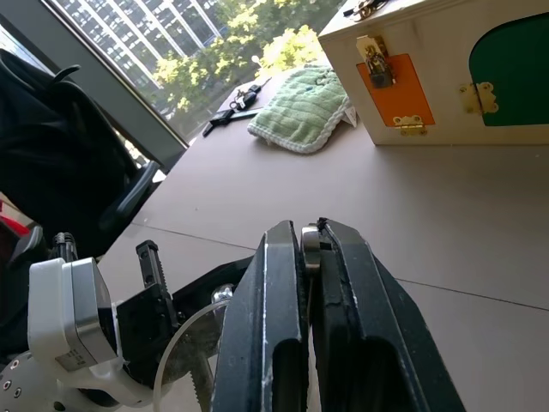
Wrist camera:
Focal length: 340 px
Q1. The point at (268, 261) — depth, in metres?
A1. 0.073 m

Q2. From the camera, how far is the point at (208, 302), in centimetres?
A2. 18.2 cm

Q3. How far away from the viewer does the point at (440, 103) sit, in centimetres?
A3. 25.1 cm

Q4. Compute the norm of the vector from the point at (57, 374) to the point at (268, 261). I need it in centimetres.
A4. 12.6 cm

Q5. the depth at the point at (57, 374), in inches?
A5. 5.6 in

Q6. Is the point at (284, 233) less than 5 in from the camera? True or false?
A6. true

